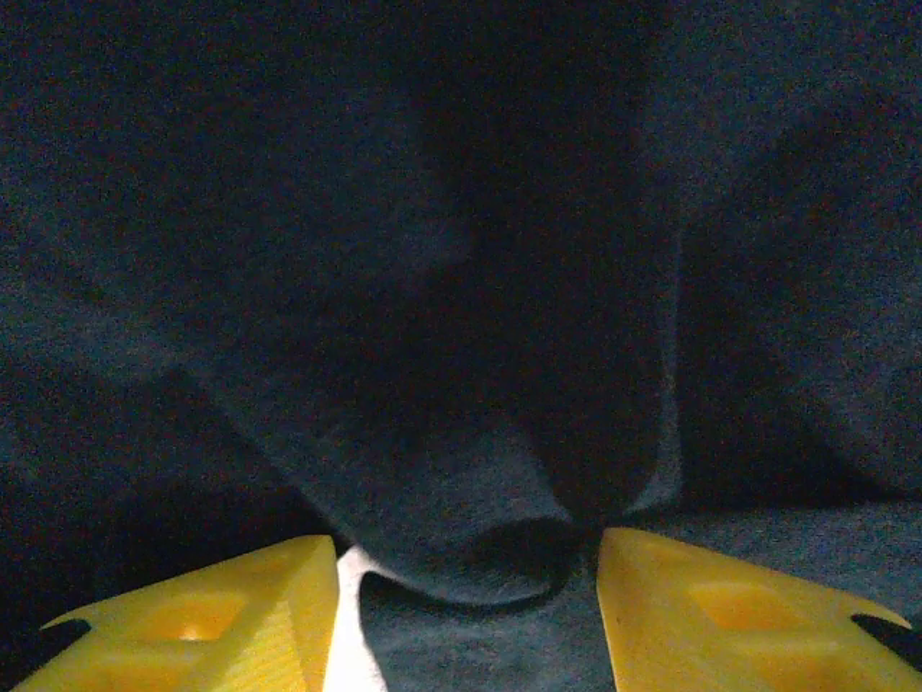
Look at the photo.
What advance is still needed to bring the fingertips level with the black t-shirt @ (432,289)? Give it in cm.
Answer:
The axial distance from the jaws to the black t-shirt @ (432,289) is 1.4 cm.
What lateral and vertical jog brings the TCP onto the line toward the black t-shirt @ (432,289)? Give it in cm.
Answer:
Lining up the fingers on the black t-shirt @ (432,289) means moving them 0.6 cm left and 4.3 cm up.
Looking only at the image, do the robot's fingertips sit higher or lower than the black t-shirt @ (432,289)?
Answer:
The robot's fingertips are lower in the image.
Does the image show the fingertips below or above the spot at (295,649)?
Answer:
The fingertips appear above the spot at (295,649) in the image.
